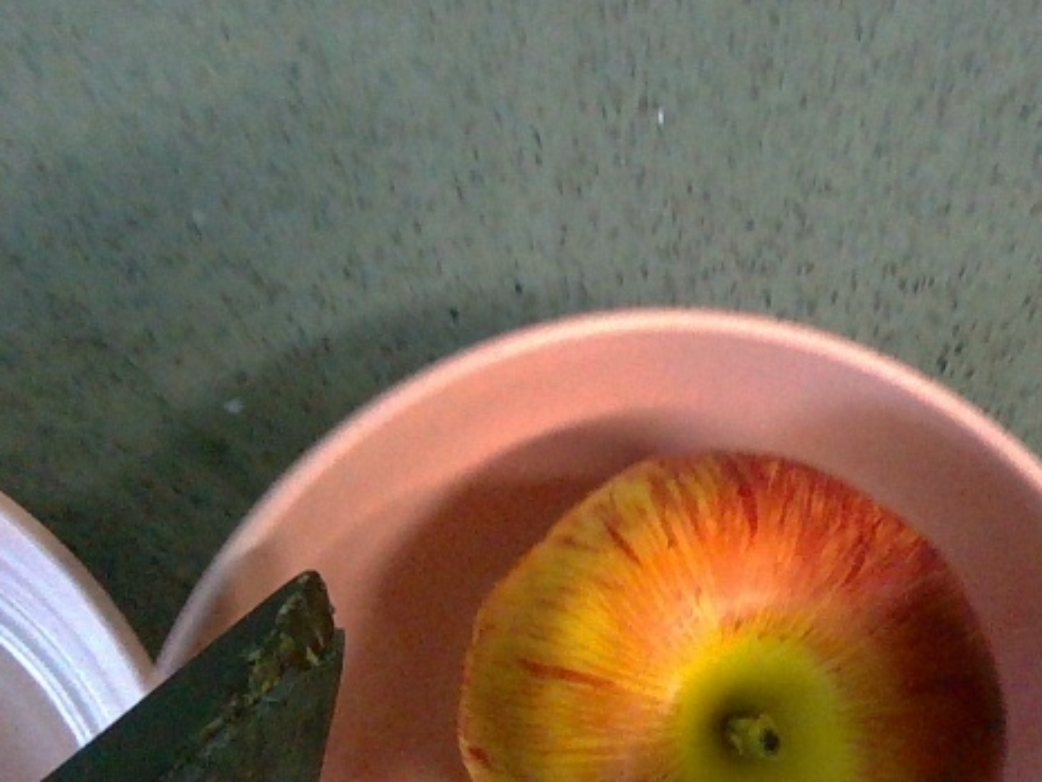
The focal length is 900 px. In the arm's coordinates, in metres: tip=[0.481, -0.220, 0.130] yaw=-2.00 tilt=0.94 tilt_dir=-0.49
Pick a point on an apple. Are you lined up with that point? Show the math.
Apple: pixel (731, 709)
Where the gripper would land, going straight down: (687, 588)
Error right in the image: about 0.005 m
Error up in the image: about -0.013 m
Image right, in the arm's axes = (cos(yaw), sin(yaw)) = (cos(-2.00), sin(-2.00)) = (-0.416, -0.909)
Image up, in the arm's axes = (-sin(yaw), cos(yaw)) = (0.909, -0.416)
Move = error right * image right + error up * image up = 0.005 * (-0.416, -0.909) + (-0.013) * (0.909, -0.416) = (-0.014, 0.001) m
Target = tip + move = (0.481, -0.220) + (-0.014, 0.001) = (0.467, -0.219) m
Length of the move = sqrt((-0.014)^2 + 0.001^2) = 0.014 m
Lined up (within 0.02 m)? 0.014 < 0.02, so yes
